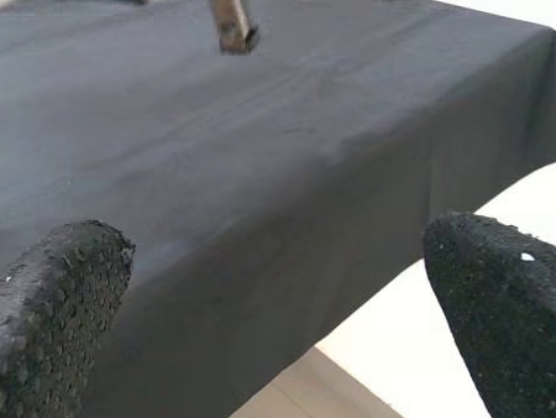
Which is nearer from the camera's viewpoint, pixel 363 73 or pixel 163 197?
pixel 163 197

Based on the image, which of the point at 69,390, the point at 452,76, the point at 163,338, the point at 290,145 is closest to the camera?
the point at 69,390

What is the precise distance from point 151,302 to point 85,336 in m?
0.149

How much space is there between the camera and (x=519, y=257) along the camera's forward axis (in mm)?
78

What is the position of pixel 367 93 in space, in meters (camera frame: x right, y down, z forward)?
(0.060, -0.078, 0.351)

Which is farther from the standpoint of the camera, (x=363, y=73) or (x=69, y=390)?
(x=363, y=73)

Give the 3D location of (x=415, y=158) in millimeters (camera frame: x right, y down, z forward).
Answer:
(91, -33, 346)

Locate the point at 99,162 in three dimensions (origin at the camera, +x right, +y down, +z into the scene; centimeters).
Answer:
(-10.3, -2.6, 28.9)

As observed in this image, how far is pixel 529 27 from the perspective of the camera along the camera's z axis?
0.418m

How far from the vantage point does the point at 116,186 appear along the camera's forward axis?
0.270 m

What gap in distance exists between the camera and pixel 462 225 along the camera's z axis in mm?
93

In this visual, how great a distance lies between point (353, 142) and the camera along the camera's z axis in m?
0.308

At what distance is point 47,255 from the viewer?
75 millimetres

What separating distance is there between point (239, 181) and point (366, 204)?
88 mm

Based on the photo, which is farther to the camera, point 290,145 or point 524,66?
point 524,66

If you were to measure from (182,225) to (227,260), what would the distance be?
28mm

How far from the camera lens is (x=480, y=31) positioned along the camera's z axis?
0.415 meters

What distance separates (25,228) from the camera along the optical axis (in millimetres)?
246

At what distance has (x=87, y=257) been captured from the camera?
8.1 centimetres

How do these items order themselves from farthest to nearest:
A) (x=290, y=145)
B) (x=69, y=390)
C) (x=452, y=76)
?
(x=452, y=76)
(x=290, y=145)
(x=69, y=390)

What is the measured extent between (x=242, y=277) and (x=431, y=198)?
17.6cm

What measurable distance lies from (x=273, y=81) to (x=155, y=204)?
15.1cm

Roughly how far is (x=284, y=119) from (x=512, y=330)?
0.259 metres
